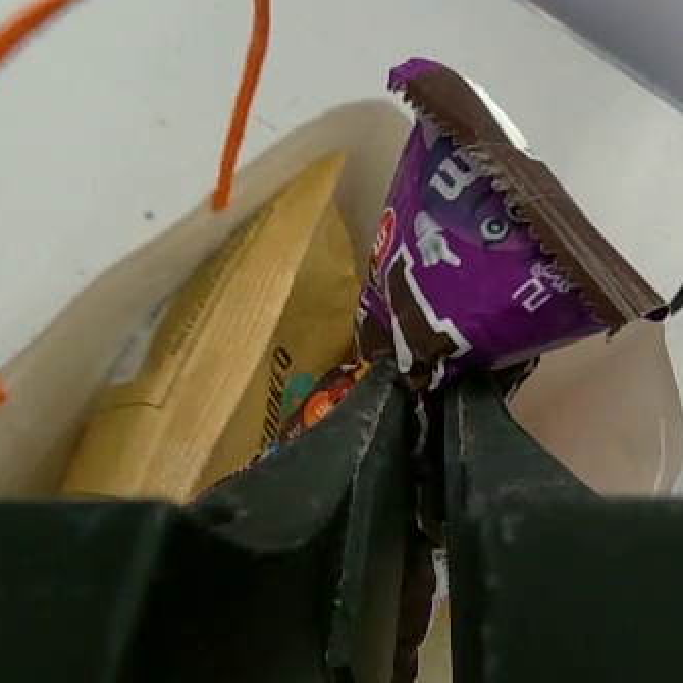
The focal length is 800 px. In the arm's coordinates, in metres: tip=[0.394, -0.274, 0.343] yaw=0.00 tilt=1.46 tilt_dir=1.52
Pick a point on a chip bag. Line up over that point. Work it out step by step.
Chip bag: pixel (213, 347)
Going straight down, the gripper lands at: (430, 372)
Offset right in the image ≈ -0.038 m
Offset up in the image ≈ 0.033 m
Image right, in the arm's axes = (cos(yaw), sin(yaw)) = (cos(0.00), sin(0.00)) = (1.000, 0.000)
Image up, in the arm's axes = (-sin(yaw), cos(yaw)) = (0.000, 1.000)
Move = offset right × image right + offset up × image up = -0.038 × (1.000, 0.000) + 0.033 × (0.000, 1.000) = (-0.038, 0.033) m
Target = tip + move = (0.394, -0.274) + (-0.038, 0.033) = (0.356, -0.241) m
Length of the move = √((-0.038)² + 0.033²) = 0.050 m
Lined up before the move (within 0.02 m)? 0.050 ≥ 0.02, so no
